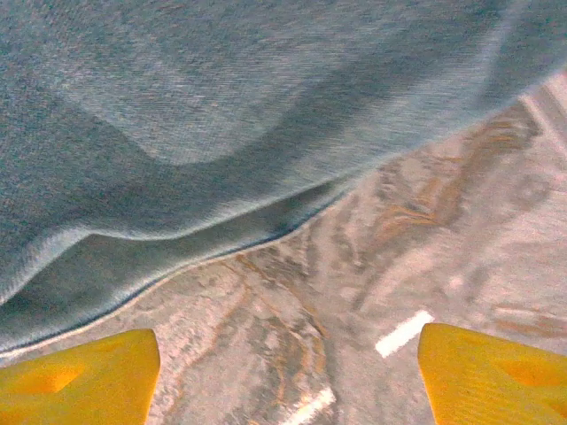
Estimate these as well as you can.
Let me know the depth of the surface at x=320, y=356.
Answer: 6.2 inches, roughly.
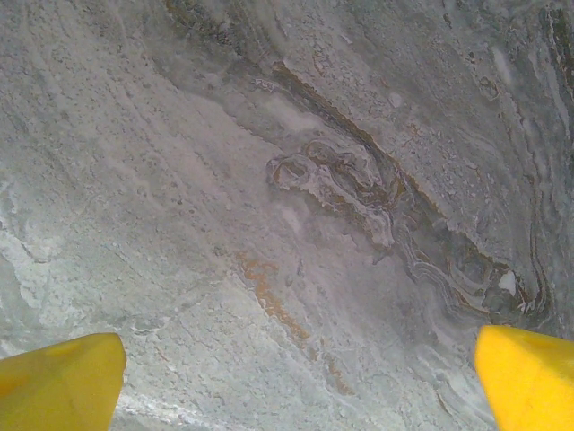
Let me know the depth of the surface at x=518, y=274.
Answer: 11.6 inches, roughly.
